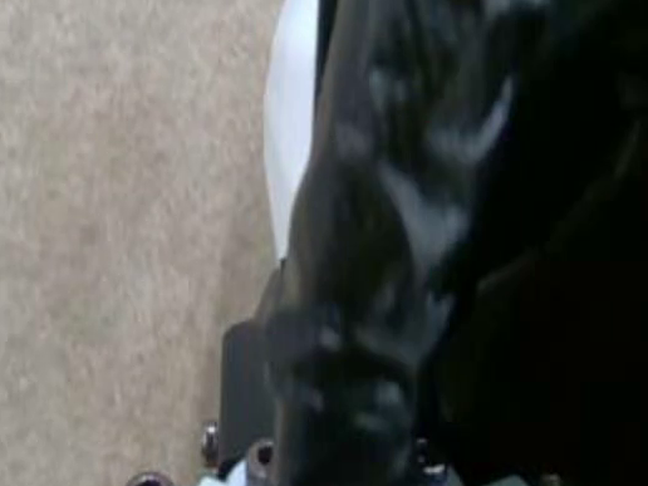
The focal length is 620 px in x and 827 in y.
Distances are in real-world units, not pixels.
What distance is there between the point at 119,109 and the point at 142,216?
0.081m

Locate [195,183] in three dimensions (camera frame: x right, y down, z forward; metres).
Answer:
(-0.083, -0.028, 0.390)

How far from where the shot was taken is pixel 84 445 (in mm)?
286

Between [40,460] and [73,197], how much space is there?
13.8 centimetres

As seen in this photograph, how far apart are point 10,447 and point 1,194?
13.8cm

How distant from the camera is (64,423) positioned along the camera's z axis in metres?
0.290

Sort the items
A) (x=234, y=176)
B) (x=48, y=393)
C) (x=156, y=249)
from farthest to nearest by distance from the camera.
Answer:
(x=234, y=176) > (x=156, y=249) > (x=48, y=393)

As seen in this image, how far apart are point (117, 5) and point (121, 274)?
21.4 cm

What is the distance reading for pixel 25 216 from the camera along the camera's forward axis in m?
0.356

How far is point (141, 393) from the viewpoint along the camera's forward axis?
305 millimetres

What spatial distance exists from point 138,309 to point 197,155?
103mm

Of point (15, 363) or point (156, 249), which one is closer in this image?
point (15, 363)

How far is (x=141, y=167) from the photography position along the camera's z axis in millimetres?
391

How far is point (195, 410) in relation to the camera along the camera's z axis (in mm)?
308

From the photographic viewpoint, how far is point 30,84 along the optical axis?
0.420 m

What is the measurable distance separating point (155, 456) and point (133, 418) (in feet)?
0.067

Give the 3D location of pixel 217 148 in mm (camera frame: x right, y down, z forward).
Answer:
(-72, -47, 411)

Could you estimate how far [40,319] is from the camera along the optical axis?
1.049 ft

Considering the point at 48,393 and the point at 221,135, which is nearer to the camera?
the point at 48,393

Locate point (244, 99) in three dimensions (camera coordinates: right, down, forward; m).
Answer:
(-0.058, -0.076, 0.442)

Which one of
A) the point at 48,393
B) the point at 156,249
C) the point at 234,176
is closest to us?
the point at 48,393

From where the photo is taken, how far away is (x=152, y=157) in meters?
0.398
